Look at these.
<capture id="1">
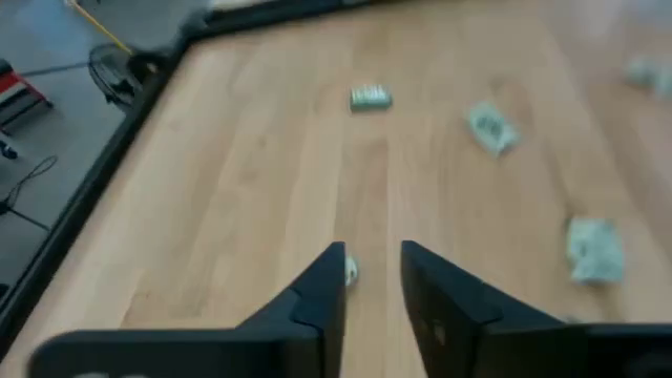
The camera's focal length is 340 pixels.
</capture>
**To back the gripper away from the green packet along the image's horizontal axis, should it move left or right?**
left

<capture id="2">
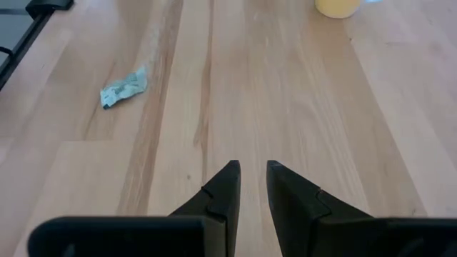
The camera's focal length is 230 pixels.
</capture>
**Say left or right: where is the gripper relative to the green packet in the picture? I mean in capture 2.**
right

